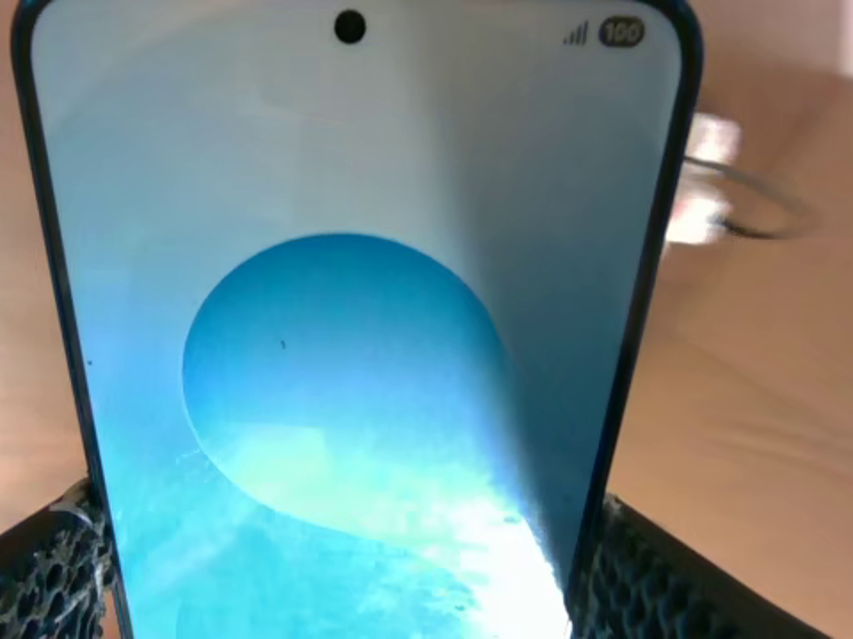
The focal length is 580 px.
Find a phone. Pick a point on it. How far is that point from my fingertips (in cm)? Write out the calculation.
Where the fingertips would meet: pixel (345, 524), depth ~ 9.5 cm
Phone: pixel (356, 180), depth ~ 6.8 cm
Forward = object depth - fingertip depth = 6.8 - 9.5 = -2.7 cm
Right of the fingertips ~ 0.2 cm
Down from the fingertips ~ -5.0 cm
Straight-line distance = sqrt(forward**2 + right**2 + down**2) = sqrt((-2.7)**2 + 0.2**2 + (-5.0)**2) = 5.7 cm
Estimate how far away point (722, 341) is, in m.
0.824
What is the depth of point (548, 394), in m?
0.079
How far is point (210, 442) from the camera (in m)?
0.082
